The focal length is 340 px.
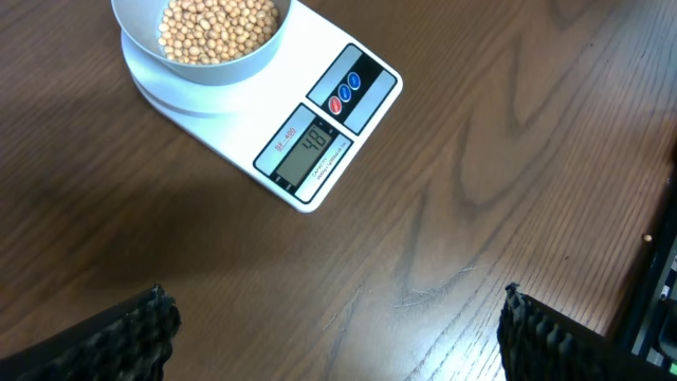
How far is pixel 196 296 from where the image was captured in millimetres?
263

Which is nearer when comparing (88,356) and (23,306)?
(88,356)

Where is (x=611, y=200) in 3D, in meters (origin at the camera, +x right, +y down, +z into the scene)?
(0.256, 0.009, 0.323)

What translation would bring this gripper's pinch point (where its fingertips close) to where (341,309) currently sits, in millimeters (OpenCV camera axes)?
(0, 60, 178)

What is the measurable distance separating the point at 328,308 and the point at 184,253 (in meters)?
0.121

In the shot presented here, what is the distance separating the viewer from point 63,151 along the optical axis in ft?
0.902

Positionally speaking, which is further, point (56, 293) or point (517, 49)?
point (517, 49)

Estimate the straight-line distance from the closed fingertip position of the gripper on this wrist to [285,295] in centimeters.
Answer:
18.7

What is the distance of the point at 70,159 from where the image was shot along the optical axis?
0.900 ft

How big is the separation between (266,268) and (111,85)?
0.675ft

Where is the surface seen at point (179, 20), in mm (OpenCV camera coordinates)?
(-123, -129, 257)

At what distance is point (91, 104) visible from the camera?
28.6cm

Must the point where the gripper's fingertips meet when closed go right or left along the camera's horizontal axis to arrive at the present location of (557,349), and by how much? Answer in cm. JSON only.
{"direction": "right", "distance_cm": 4.8}

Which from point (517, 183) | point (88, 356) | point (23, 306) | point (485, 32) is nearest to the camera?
point (88, 356)

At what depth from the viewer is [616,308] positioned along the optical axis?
0.300 m

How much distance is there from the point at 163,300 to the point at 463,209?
0.863 feet

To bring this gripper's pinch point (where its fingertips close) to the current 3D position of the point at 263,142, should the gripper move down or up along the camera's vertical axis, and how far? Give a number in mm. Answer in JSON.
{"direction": "up", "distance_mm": 73}

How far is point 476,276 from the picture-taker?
0.292 meters

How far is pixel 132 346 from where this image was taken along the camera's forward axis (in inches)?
3.13

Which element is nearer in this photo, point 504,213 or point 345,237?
point 345,237

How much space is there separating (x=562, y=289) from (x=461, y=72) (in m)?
0.219

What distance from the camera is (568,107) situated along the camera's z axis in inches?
13.43

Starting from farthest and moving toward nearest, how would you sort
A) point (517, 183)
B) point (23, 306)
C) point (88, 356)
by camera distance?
point (517, 183)
point (23, 306)
point (88, 356)

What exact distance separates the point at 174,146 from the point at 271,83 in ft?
0.321

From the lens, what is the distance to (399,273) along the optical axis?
0.285 m

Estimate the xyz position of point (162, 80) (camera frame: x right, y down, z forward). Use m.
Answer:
(-0.133, -0.081, 0.252)

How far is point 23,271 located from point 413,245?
30.0 centimetres
